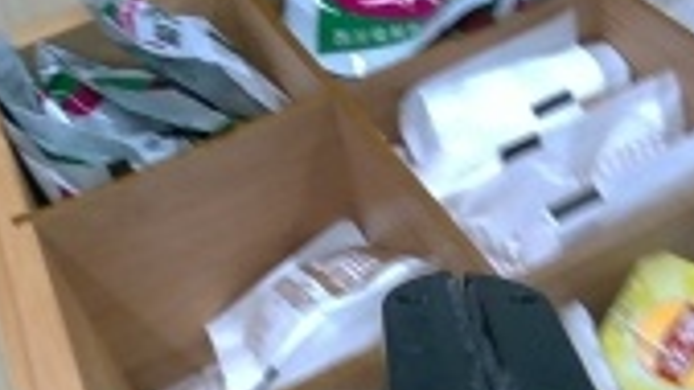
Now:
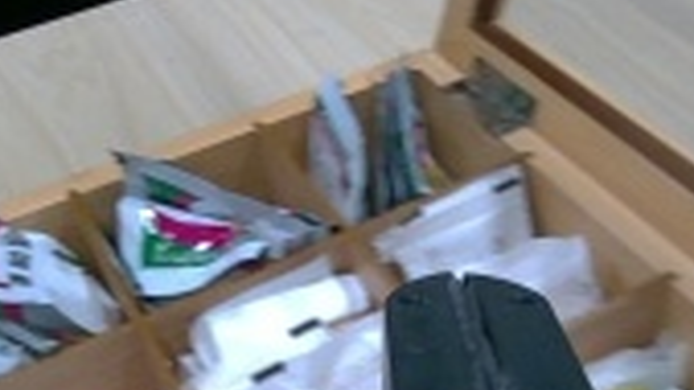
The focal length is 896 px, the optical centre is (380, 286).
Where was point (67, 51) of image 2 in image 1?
out of view
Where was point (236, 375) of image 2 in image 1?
[466, 164]
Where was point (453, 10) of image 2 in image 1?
out of view
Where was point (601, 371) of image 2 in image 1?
out of view
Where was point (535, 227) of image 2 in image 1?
out of view
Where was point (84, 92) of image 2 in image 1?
out of view
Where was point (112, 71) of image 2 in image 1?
out of view
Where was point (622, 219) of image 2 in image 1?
out of view
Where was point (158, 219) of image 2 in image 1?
out of view
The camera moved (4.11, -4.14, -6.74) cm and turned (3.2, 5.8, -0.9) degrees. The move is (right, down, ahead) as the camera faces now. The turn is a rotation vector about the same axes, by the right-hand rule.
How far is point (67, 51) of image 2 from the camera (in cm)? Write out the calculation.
Same point in image 1: out of view, so can't triangulate
Depth by eye ≈ 51.9 cm
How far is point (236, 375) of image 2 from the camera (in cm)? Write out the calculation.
Same point in image 1: (466, 164)
Lens distortion: small
Corrected for the turn = (466, 164) rotated by (-3.2, -5.8, 0.9) degrees = (376, 216)
Parallax in y = 216 - 375 = -159 px
Pixels from centre = 216 - 286 = -70 px
Depth = (focal length * move down - pixels from centre * move ahead) / parallax = (896 * (-4.14) - (-70) * (-6.74)) / (-159) = (-3709.44 - 471.8) / (-159) = -4181.24 / (-159) = 26.3 cm
